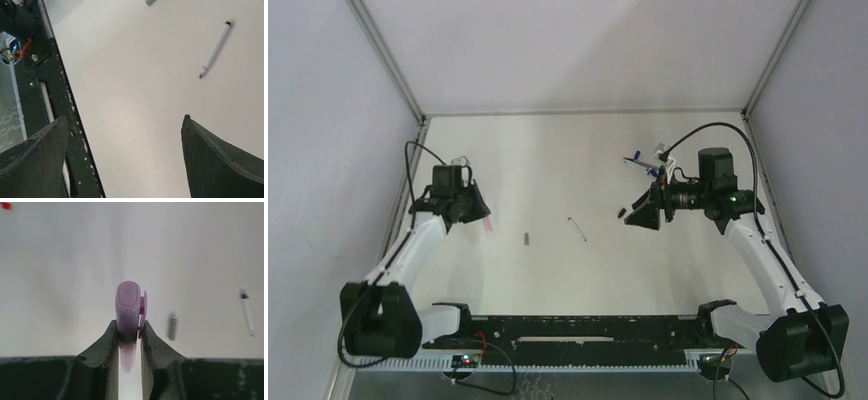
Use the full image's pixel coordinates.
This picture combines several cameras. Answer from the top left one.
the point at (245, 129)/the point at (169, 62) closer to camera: the point at (245, 129)
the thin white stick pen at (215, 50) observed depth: 36.7cm
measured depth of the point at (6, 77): 58.1cm
